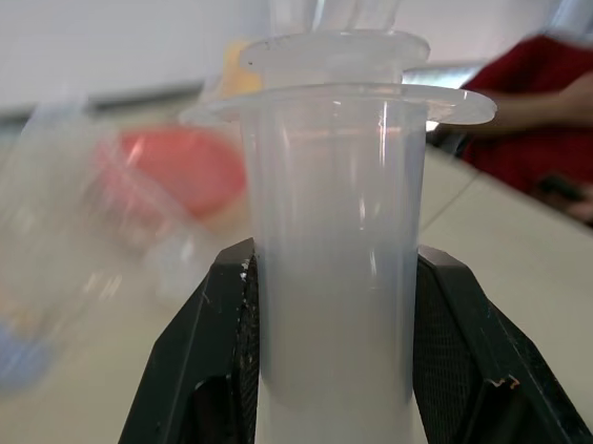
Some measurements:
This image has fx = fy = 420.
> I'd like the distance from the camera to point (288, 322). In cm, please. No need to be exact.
8
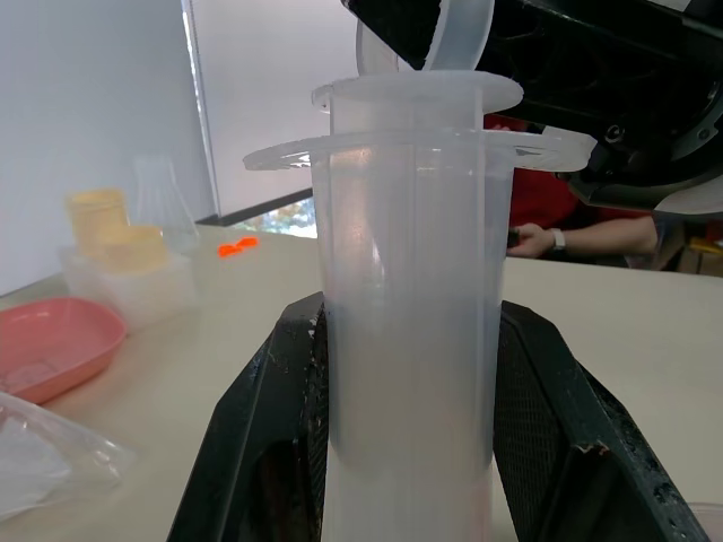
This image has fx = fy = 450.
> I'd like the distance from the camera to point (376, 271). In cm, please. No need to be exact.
8
